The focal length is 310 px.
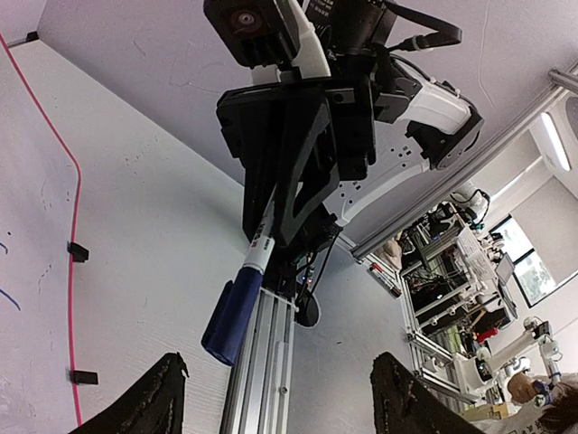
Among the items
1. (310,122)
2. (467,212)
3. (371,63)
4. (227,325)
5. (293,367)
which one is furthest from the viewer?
(467,212)

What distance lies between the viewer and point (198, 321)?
41.5 cm

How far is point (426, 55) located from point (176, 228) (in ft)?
1.931

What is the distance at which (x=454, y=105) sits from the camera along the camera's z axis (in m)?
0.344

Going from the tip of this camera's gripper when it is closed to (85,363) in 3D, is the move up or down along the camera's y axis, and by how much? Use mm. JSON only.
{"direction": "down", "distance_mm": 119}

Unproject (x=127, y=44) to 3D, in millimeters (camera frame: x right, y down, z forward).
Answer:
(-337, -366, 551)

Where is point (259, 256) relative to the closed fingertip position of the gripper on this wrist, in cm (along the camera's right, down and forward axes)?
(-1.0, -3.2, 3.9)

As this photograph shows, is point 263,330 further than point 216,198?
No

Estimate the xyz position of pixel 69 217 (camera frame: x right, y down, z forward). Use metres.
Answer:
(-0.269, 0.007, 0.327)

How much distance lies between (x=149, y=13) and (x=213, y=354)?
67.2 centimetres

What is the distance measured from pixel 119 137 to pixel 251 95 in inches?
17.88

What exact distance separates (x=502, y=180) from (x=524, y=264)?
58.34 inches

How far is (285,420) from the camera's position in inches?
14.85

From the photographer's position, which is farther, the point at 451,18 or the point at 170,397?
the point at 451,18

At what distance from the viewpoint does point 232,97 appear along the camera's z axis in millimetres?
190

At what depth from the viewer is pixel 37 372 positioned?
0.180 meters

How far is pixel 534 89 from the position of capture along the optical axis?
52.4cm

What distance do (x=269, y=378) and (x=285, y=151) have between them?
381 millimetres

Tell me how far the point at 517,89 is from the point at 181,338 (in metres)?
0.843

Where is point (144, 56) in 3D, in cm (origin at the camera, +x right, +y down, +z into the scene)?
(-30.0, -33.8, 56.9)

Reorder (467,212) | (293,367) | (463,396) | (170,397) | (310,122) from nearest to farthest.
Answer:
(170,397) → (310,122) → (293,367) → (463,396) → (467,212)

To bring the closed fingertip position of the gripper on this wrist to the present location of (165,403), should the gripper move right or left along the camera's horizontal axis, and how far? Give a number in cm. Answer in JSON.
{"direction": "left", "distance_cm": 3.5}

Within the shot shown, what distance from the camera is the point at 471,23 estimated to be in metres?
0.469

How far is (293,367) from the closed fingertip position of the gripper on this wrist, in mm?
417

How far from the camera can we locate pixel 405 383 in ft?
0.231

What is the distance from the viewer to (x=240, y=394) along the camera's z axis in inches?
14.45

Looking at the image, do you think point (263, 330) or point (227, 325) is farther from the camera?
point (263, 330)
